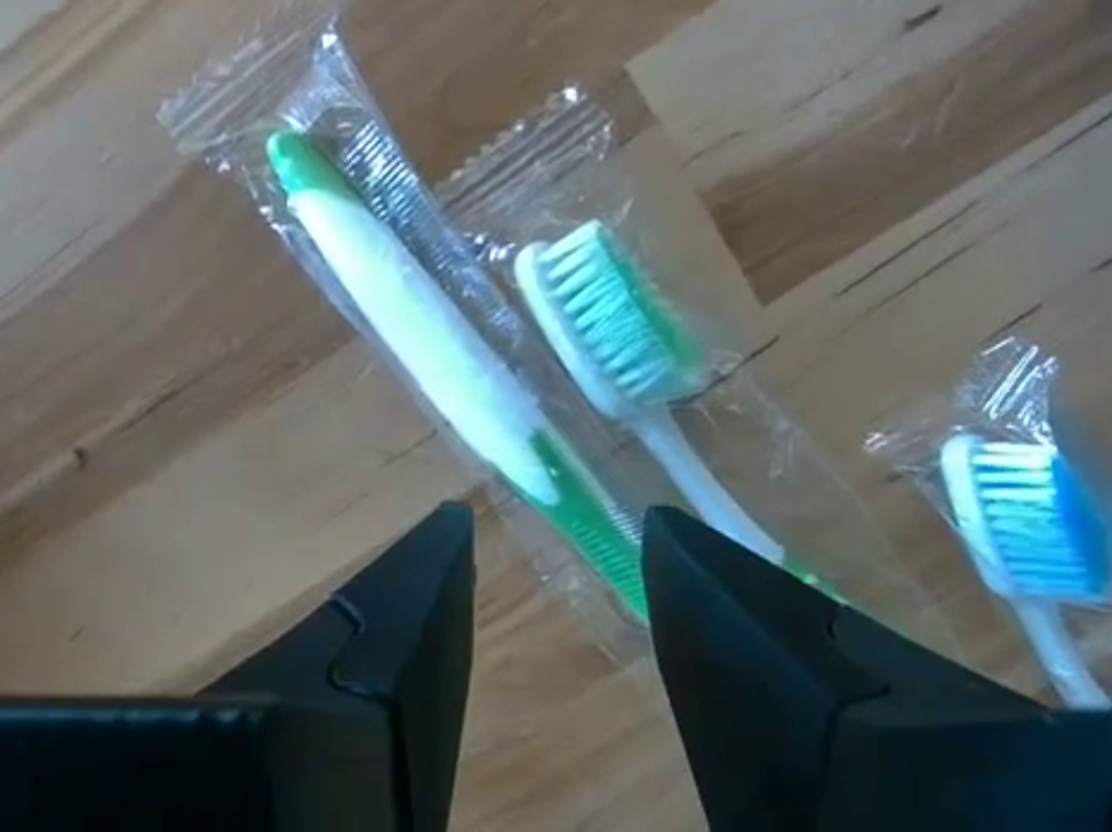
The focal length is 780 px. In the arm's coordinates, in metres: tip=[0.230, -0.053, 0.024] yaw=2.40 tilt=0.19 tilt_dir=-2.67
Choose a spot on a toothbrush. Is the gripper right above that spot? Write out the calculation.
Toothbrush: pixel (481, 400)
Spot straight below the gripper: (540, 510)
Offset right in the picture ≈ -0.010 m
Offset up in the picture ≈ 0.018 m
Picture right, in the arm's axes = (cos(yaw), sin(yaw)) = (cos(2.40), sin(2.40)) = (-0.737, 0.675)
Picture up, in the arm's axes = (-sin(yaw), cos(yaw)) = (-0.675, -0.737)
Move = offset right * picture right + offset up * picture up = -0.010 * (-0.737, 0.675) + 0.018 * (-0.675, -0.737) = (-0.005, -0.020) m
New position = tip + move = (0.230, -0.053) + (-0.005, -0.020) = (0.225, -0.073) m
Distance to move = sqrt((-0.005)^2 + (-0.020)^2) = 0.021 m
Lined up (within 0.02 m)? 0.021 >= 0.02, so no
